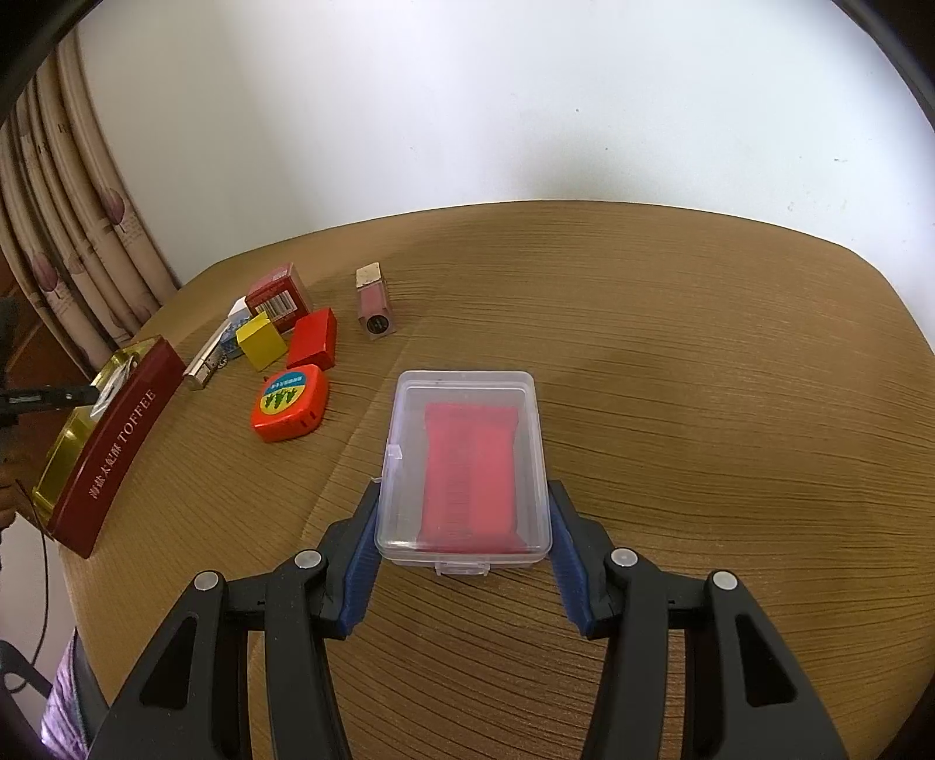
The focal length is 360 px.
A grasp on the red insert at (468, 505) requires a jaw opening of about 26 millimeters.
